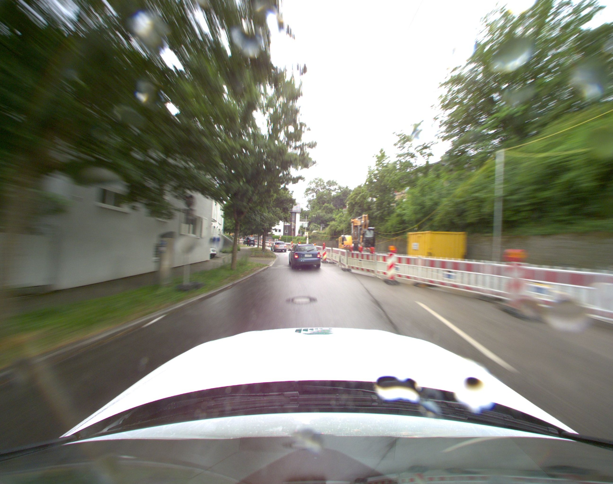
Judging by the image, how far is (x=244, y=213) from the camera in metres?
11.3

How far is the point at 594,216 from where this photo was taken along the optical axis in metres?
7.93

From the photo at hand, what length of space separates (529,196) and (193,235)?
55.5ft

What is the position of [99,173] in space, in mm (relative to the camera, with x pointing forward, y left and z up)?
(5106, 4694, 1467)

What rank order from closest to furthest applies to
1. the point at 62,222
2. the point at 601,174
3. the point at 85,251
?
the point at 62,222, the point at 85,251, the point at 601,174

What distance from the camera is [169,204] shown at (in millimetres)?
5638

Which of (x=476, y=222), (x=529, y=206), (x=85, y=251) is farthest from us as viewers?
(x=476, y=222)

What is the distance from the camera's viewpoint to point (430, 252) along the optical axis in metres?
12.9

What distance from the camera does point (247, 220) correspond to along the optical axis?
12.7m

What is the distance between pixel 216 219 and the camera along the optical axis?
3137 centimetres

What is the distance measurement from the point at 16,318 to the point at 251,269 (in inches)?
345

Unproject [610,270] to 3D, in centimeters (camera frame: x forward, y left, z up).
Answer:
(576, -754, -75)

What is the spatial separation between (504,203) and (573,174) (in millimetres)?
2779

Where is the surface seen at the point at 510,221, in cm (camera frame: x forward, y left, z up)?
(1133, -988, 95)

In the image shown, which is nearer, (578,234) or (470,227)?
(578,234)

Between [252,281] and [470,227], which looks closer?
[252,281]

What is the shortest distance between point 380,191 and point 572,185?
19.3 metres

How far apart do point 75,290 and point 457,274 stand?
1558 cm

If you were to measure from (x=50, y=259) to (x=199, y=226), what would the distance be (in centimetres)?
767

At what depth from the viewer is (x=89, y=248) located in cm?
726

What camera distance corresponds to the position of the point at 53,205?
21.6 ft

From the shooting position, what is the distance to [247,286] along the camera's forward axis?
26.4ft

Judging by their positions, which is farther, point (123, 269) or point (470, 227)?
point (470, 227)
